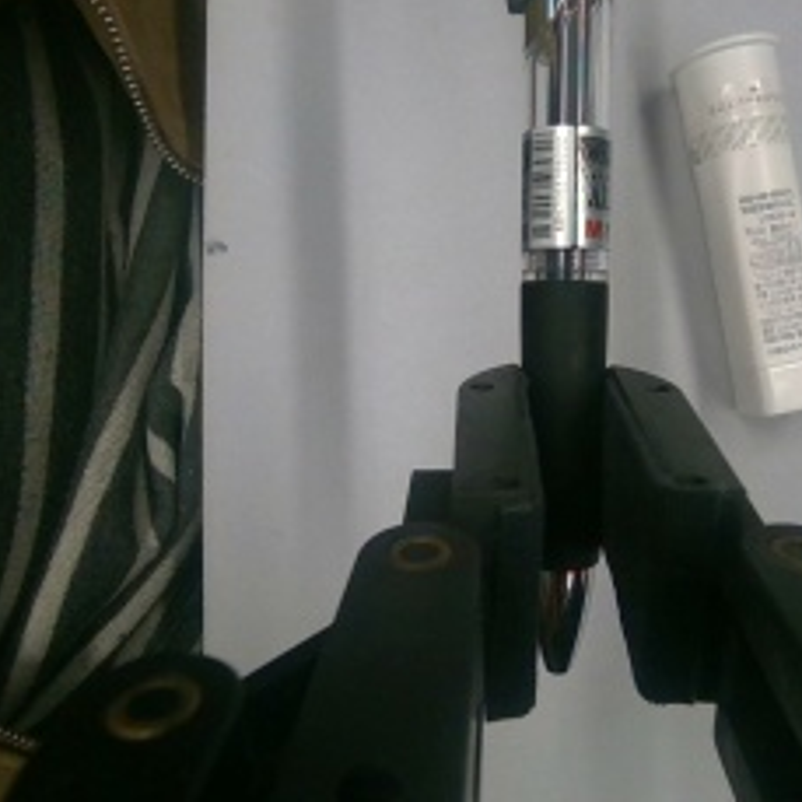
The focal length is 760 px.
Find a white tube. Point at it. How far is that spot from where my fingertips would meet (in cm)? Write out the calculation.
Where the fingertips would meet: at (540, 425), depth ≈ 11.2 cm
White tube: at (730, 92), depth ≈ 17.5 cm
Ahead = object depth - fingertip depth = 17.5 - 11.2 = 6.3 cm
Right of the fingertips ≈ 4.9 cm
Down from the fingertips ≈ -7.3 cm
Straight-line distance = √(ahead² + right² + down²) = √(6.3² + 4.9² + (-7.3)²) = 10.8 cm
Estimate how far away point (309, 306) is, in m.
0.194
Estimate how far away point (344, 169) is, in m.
0.195
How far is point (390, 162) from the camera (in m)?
0.196
